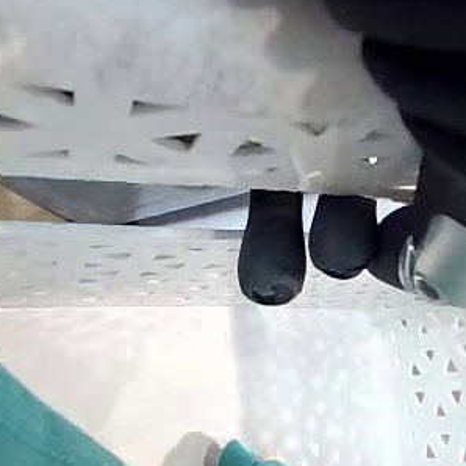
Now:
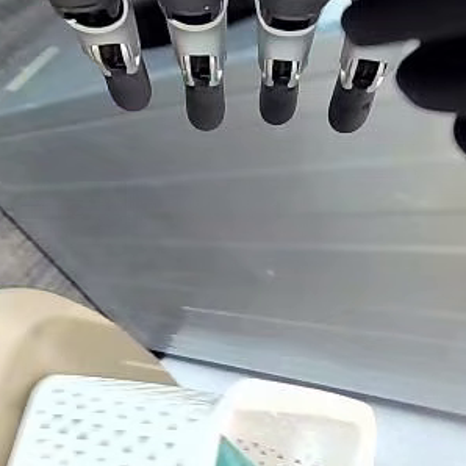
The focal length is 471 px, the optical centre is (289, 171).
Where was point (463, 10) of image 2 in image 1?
on the gripper
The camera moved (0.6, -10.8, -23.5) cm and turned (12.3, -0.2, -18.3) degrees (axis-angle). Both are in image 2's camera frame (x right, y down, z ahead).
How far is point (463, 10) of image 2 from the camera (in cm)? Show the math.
Match in image 1: it moves with the camera, so can't triangulate
Estimated depth ≈ 5.9 cm
